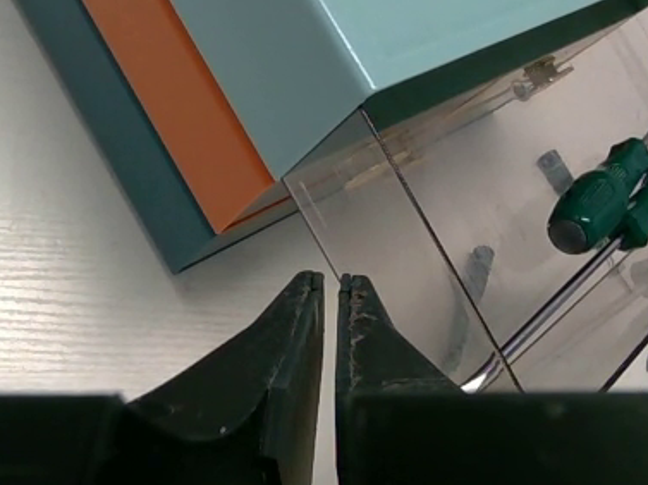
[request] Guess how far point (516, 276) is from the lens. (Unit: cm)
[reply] ~53.7 cm
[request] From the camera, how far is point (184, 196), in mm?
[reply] ~343 mm
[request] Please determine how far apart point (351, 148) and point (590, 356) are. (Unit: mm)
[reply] ~143 mm
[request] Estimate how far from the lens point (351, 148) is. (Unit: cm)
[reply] ~23.3 cm
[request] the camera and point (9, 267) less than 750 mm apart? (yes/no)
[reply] Yes
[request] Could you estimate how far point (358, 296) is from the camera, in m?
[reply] ~0.126 m
